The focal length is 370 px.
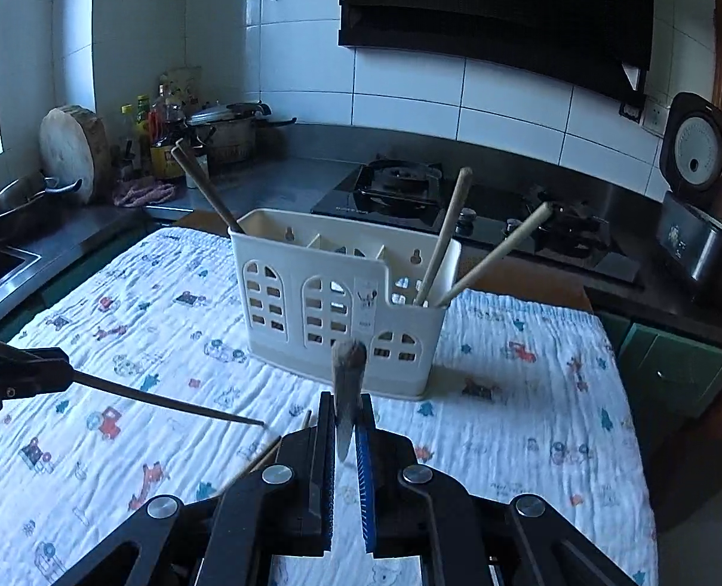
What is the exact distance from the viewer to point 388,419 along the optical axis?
31.5cm

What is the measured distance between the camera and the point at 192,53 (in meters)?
1.03

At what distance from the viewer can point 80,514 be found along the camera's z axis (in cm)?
19.0

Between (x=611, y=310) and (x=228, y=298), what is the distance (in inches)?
26.79

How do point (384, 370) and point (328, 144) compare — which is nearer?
point (384, 370)

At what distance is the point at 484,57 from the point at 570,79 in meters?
0.24

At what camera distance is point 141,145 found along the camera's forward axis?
88.6 centimetres

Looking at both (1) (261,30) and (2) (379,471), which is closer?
(2) (379,471)

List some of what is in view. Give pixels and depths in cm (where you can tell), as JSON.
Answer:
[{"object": "rice cooker", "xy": [700, 217]}, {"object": "sink", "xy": [1, 265]}, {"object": "white slotted utensil holder", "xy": [341, 312], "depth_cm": 30.0}, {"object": "round board", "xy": [73, 151], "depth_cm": 68.3}]

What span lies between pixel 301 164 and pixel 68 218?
69.4 centimetres

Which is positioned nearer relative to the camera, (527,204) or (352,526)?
(352,526)

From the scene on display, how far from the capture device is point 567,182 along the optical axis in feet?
3.10

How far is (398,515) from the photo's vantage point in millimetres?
68

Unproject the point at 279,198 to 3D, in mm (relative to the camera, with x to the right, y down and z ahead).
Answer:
(-185, -218, 810)

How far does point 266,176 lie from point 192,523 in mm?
988

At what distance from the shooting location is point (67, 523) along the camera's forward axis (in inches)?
7.02

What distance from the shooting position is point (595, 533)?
0.21 metres

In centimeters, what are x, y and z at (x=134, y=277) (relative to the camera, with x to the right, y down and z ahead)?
(-34.2, -2.7, 48.1)
